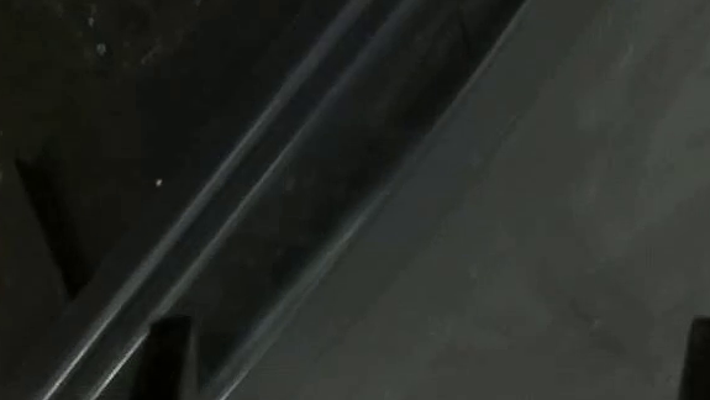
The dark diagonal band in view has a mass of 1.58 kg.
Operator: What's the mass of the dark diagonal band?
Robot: Its mass is 1.58 kg.
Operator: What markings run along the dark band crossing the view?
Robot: It has pale, shiny parallel lines running diagonally along it.
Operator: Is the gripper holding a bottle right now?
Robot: No, there's no bottle in the gripper.
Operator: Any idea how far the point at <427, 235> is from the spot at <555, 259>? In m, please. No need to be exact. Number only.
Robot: 0.09
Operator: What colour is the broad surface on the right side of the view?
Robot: It's a dark grey.
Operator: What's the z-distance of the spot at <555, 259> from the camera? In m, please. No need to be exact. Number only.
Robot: 0.43
